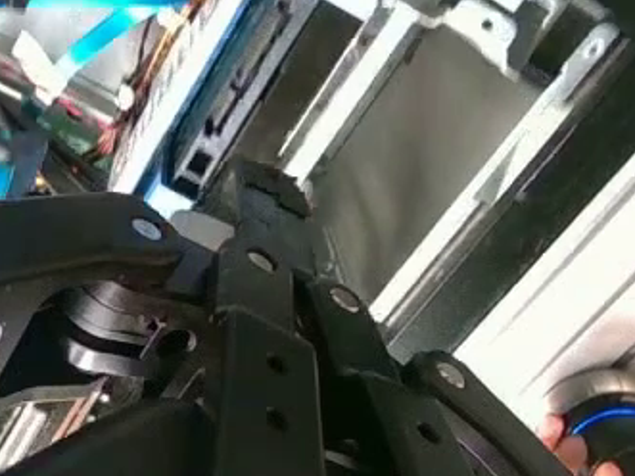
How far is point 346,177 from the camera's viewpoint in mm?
351

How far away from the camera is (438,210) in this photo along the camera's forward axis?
10.41 inches

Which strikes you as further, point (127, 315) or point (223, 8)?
point (223, 8)

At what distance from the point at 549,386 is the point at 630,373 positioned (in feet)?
0.15

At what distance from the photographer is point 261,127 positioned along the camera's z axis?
0.675ft

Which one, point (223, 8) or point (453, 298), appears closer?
point (223, 8)

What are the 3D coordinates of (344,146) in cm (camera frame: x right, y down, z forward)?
(1.2, -4.3, 37.1)

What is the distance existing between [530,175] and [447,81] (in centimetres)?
10.7

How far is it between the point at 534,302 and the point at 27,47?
0.30m

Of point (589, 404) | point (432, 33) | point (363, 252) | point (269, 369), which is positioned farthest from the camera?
point (589, 404)

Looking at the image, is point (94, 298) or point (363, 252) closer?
point (94, 298)

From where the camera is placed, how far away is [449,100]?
28.9 cm

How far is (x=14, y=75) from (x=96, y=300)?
206mm

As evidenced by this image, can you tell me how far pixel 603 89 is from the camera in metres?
0.19

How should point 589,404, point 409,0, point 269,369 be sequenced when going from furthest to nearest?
1. point 589,404
2. point 409,0
3. point 269,369

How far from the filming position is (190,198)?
21.0 cm

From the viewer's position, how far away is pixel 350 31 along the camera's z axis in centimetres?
19.7

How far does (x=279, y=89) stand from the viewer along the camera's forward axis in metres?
0.20

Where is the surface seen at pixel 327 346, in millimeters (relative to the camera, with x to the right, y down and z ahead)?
(1, 16, 114)

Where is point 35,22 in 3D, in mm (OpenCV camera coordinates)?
(-126, -97, 328)

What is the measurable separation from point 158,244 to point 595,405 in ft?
1.34

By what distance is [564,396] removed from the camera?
1.554 feet

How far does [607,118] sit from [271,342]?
131mm
